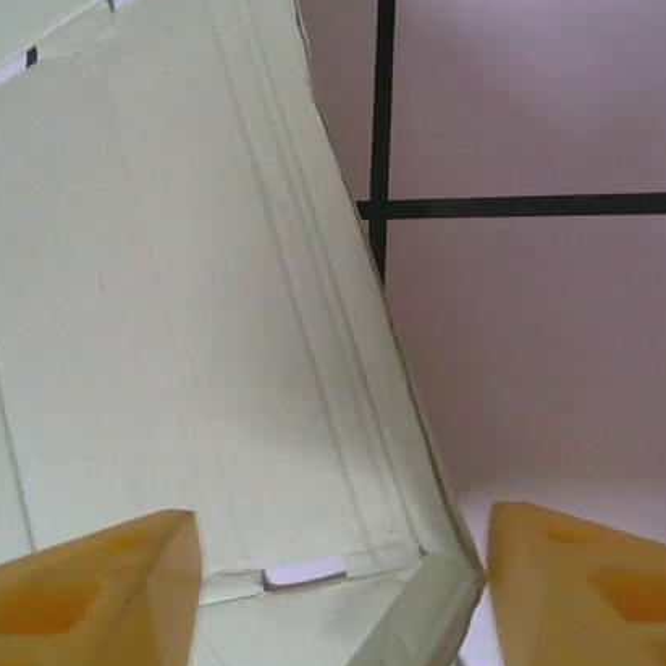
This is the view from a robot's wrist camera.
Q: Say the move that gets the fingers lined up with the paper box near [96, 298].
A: Left by 6.0 centimeters / up by 0.3 centimeters
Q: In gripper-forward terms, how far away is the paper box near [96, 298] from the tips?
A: 7.4 centimeters
